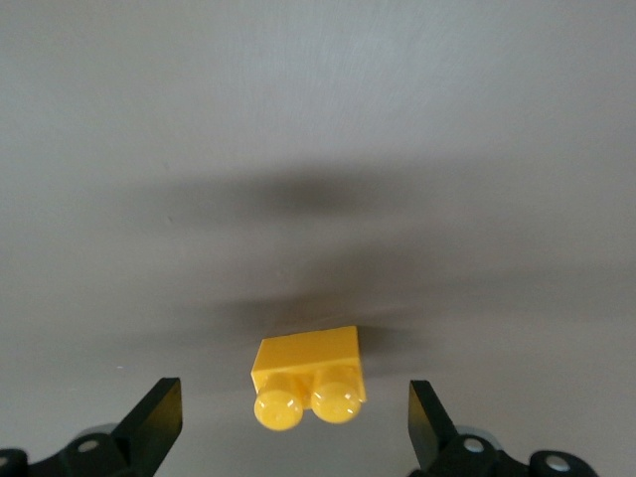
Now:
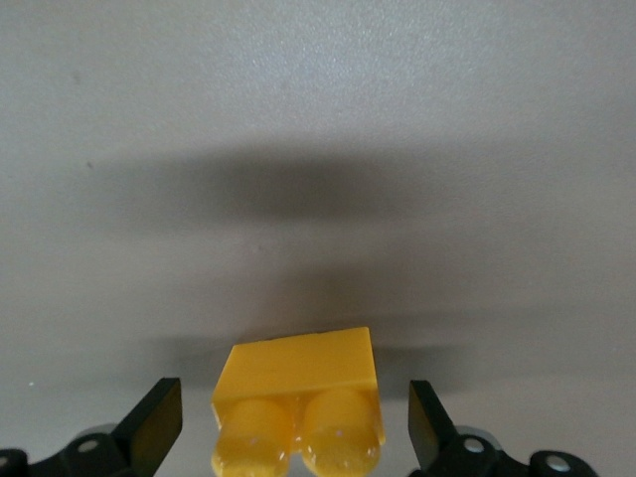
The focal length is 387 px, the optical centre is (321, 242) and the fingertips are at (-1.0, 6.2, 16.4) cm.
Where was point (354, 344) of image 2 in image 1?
[345, 336]
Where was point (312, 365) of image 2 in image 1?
[317, 351]
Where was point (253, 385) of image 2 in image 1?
[278, 364]
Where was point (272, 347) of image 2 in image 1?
[290, 339]
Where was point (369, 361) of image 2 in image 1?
[355, 346]
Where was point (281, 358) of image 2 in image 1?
[296, 348]
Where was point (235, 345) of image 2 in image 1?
[264, 338]
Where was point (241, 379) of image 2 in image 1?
[270, 359]
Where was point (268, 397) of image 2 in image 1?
[288, 370]
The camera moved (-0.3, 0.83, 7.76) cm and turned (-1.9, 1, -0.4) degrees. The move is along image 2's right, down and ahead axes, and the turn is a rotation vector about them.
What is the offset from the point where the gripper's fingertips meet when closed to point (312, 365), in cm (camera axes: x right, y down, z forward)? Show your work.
Match in image 1: (317, 351)
Lens distortion: small
With the camera's turn undone = (317, 351) rotated by (1.9, -1, 0.4) degrees = (310, 337)
Shift in y = 337 - 365 = -28 px
Pixels from centre = 337 - 242 = 95 px
Depth = (focal length × move down - pixels from centre × move ahead) / shift = (387 × 0.83 - 95 × 7.76) / (-28) = (321.21 - 737.2) / (-28) = -415.99 / (-28) = 14.9 cm
Right of the camera = (x - centre x) × depth / focal length = (312 - 321) × 14.9 / 387 = -0.3 cm
Down from the camera = (y - centre y) × depth / focal length = (365 - 242) × 14.9 / 387 = 4.7 cm
Offset = (right, down, depth) - fingertips = (-0.3, 4.7, 14.9) - (-1.0, 6.2, 16.4) = (0.7, -1.5, -1.5) cm
Is that point where the fingertips would close? maybe
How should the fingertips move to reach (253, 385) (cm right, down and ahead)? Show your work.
Match in image 1: (278, 364)
Lens distortion: small
With the camera's turn undone = (278, 364) rotated by (1.9, -1, 0.4) degrees = (271, 350)
Shift in y = 350 - 385 = -35 px
Pixels from centre = 350 - 242 = 108 px
Depth = (focal length × move down - pixels from centre × move ahead) / shift = (387 × 0.83 - 108 × 7.76) / (-35) = (321.21 - 838.08) / (-35) = -516.87 / (-35) = 14.8 cm
Right of the camera = (x - centre x) × depth / focal length = (253 - 321) × 14.8 / 387 = -2.6 cm
Down from the camera = (y - centre y) × depth / focal length = (385 - 242) × 14.8 / 387 = 5.5 cm
Offset = (right, down, depth) - fingertips = (-2.6, 5.5, 14.8) - (-1.0, 6.2, 16.4) = (-1.6, -0.7, -1.6) cm
Is that point where the fingertips would close? yes
